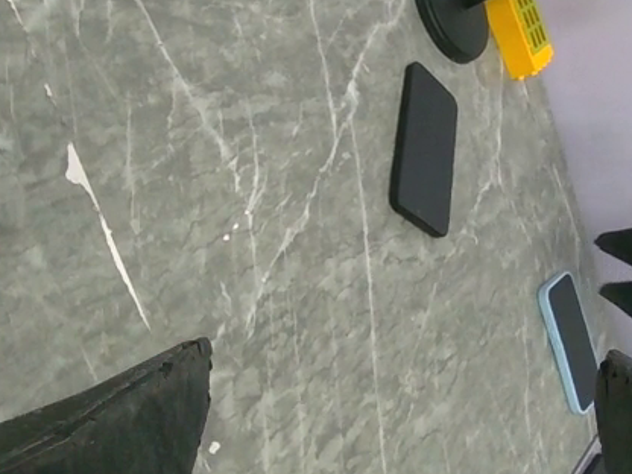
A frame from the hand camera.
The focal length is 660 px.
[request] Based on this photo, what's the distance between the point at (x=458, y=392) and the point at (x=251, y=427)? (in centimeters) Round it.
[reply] 21 cm.
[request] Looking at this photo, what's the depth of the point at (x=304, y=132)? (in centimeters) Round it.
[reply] 47 cm.
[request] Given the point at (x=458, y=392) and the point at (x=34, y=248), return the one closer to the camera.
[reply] The point at (x=34, y=248).
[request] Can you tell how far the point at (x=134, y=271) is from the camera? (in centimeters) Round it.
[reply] 36 cm.
